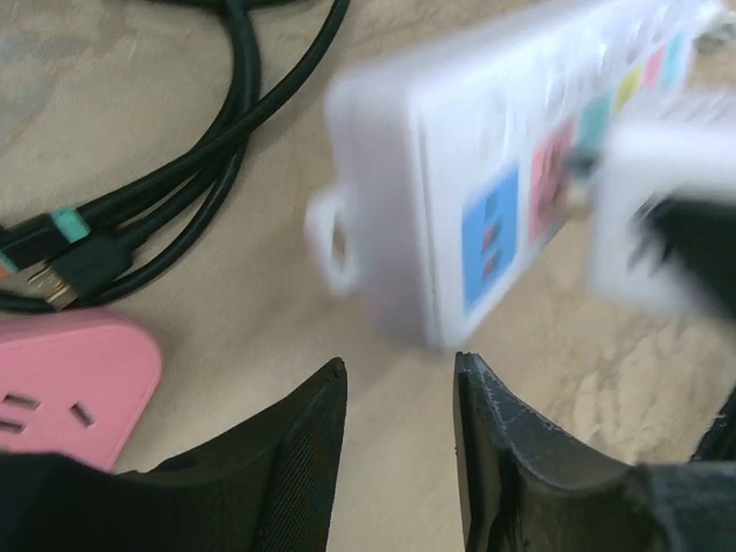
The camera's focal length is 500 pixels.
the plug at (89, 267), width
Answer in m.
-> 0.014 m
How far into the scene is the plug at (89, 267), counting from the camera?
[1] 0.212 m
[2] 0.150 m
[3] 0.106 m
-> 2
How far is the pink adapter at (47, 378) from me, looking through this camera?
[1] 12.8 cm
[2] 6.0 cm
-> 1
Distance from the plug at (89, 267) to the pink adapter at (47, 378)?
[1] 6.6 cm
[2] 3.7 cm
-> 2
